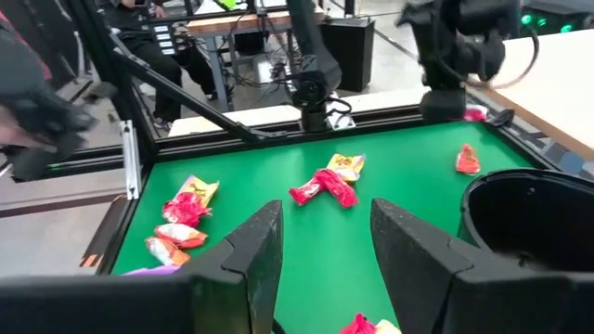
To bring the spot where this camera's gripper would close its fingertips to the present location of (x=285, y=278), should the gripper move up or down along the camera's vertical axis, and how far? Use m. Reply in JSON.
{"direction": "down", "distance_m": 0.133}

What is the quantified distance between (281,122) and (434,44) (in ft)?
1.20

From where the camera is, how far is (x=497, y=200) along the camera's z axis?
0.35 meters

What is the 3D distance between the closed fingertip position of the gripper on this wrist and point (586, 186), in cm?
36.4

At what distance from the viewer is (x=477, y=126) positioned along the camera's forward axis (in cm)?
65.6

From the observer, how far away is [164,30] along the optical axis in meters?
1.81

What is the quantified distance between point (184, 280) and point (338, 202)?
47.7 cm

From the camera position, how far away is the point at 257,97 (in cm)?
256.9

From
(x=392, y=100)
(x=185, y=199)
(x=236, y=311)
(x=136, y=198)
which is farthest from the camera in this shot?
(x=392, y=100)

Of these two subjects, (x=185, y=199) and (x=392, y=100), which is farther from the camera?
(x=392, y=100)

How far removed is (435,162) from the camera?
1.869 feet

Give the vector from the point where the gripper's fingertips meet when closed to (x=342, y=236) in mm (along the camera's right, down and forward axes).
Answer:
(60, 88, 341)

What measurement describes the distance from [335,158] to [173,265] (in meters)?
0.34

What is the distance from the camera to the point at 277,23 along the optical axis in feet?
5.83

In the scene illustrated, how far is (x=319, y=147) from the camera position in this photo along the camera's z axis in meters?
0.64

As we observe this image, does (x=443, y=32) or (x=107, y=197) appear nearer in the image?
(x=443, y=32)

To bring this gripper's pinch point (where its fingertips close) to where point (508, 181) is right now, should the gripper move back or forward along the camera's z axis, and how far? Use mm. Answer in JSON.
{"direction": "forward", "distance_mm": 233}

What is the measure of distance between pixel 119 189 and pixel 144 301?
2.071ft

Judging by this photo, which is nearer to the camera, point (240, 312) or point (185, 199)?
point (240, 312)

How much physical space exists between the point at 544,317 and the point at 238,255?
0.05 metres

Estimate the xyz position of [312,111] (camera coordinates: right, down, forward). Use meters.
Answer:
(0.034, -0.112, 0.633)

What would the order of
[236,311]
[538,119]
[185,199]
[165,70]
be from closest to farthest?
[236,311] → [185,199] → [538,119] → [165,70]

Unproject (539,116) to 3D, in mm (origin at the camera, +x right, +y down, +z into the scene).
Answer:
(505, -100, 617)

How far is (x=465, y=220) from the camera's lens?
284mm

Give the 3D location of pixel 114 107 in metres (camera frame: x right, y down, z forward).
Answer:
(-0.339, -0.108, 0.559)

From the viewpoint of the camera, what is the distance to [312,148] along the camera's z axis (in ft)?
2.08

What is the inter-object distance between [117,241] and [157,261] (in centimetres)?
8.6
